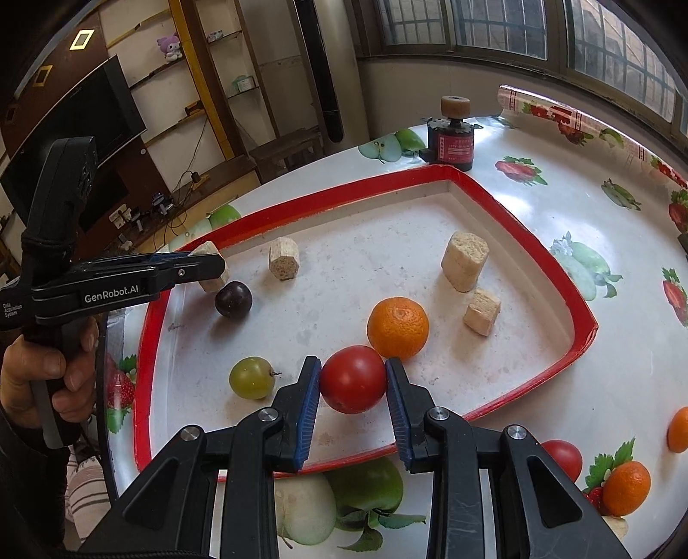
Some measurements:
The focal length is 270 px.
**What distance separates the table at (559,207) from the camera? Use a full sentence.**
The distance between the lens and the table at (559,207) is 21.4 centimeters.

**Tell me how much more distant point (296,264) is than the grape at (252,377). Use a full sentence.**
Seen from the camera, point (296,264) lies further off than the grape at (252,377) by about 5.9 centimeters.

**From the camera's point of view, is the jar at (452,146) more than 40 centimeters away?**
no

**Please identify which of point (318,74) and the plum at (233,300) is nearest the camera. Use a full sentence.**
Comparing point (318,74) with the plum at (233,300), the nearer to the camera is the plum at (233,300).

